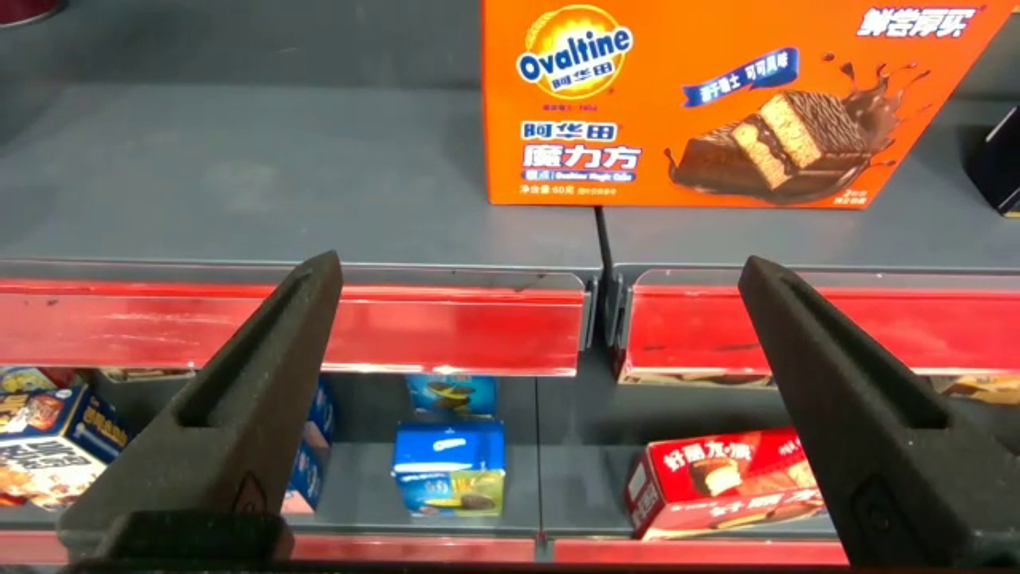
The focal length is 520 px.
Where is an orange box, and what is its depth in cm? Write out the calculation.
Location: (717, 104)
Opposite edges: (483, 105), (944, 105)
Size in the image = 944 - 483 = 461 px
True size: about 17.5 cm
Distance from the camera = focal length * true size / size in the image = 520 * 17.5 / 461 = 19.7 cm
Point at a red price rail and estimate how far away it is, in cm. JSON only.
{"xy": [447, 319], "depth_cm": 22.1}
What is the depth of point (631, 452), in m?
0.593
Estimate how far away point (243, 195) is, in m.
0.247
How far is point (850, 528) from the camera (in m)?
0.085
